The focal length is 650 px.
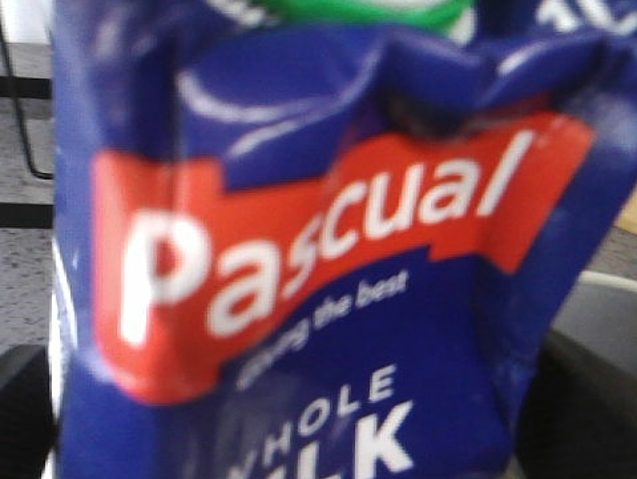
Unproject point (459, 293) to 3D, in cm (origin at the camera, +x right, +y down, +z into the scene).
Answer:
(1.7, 0.6, 7.9)

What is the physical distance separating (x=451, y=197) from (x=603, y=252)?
304mm

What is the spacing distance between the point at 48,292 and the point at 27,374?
201 millimetres

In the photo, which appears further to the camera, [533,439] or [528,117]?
[533,439]

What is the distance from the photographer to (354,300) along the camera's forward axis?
0.073 metres

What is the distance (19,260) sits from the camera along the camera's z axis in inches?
11.40

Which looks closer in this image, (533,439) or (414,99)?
(414,99)

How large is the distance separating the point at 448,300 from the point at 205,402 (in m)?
0.031

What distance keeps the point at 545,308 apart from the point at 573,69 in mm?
28

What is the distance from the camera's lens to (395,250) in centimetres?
7.3

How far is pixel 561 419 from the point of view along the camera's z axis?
88mm

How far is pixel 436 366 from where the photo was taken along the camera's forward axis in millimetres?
82

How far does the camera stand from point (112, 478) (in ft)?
0.225

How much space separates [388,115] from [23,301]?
0.247m

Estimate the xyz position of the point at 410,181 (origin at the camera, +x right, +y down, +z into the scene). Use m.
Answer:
(0.010, -0.006, 0.069)

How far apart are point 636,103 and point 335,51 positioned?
33mm

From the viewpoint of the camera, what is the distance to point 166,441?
2.56 inches

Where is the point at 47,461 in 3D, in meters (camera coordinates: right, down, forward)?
(-0.040, 0.032, 0.097)

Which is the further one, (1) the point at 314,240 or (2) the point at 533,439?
(2) the point at 533,439

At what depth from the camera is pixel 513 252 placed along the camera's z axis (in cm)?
7.5

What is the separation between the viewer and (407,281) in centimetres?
7.6
